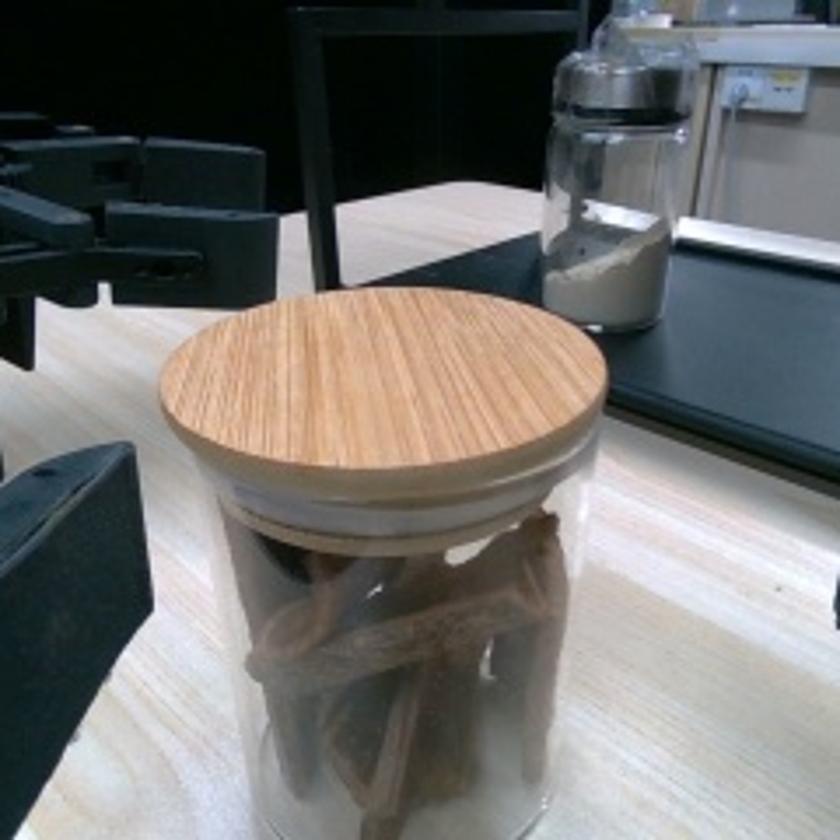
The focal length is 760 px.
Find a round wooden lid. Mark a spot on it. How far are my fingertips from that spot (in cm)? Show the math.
Where the fingertips would meet: at (482, 464), depth ≈ 11.2 cm
Round wooden lid: at (369, 393), depth ≈ 10.7 cm
Ahead = object depth − fingertip depth = 10.7 − 11.2 = -0.5 cm
Right of the fingertips ≈ -1.6 cm
Down from the fingertips ≈ -1.0 cm
Straight-line distance = √(ahead² + right² + down²) = √((-0.5)² + (-1.6)² + (-1.0)²) = 2.0 cm
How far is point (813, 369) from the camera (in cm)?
30.1
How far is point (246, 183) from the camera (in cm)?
26.7
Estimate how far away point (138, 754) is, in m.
0.158
